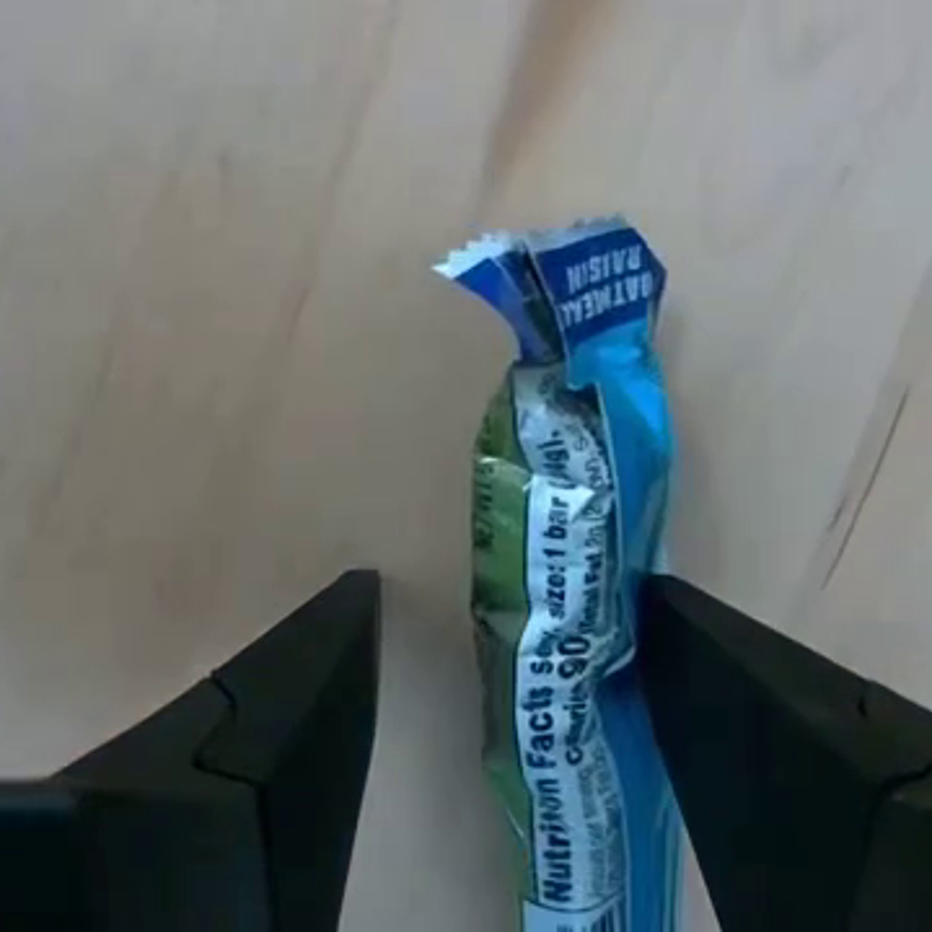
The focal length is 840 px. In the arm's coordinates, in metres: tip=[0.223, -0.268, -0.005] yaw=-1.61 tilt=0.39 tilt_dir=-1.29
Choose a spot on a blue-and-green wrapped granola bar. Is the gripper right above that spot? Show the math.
Blue-and-green wrapped granola bar: at (568, 542)
Where the gripper would land: (523, 619)
Offset right in the picture ~ -0.005 m (measured parallel to the ground, though from here the point appears right of the landing spot)
Offset up in the picture ~ 0.017 m
Picture right, in the arm's axes = (cos(yaw), sin(yaw)) = (cos(-1.61), sin(-1.61)) = (-0.039, -0.999)
Picture up, in the arm's axes = (-sin(yaw), cos(yaw)) = (0.999, -0.039)
Move = offset right * picture right + offset up * picture up = -0.005 * (-0.039, -0.999) + 0.017 * (0.999, -0.039) = (0.017, 0.004) m
Target = tip + move = (0.223, -0.268) + (0.017, 0.004) = (0.240, -0.264) m
Length of the move = sqrt(0.017**2 + 0.004**2) = 0.017 m
Lined up (within 0.02 m)? 0.017 < 0.02, so yes
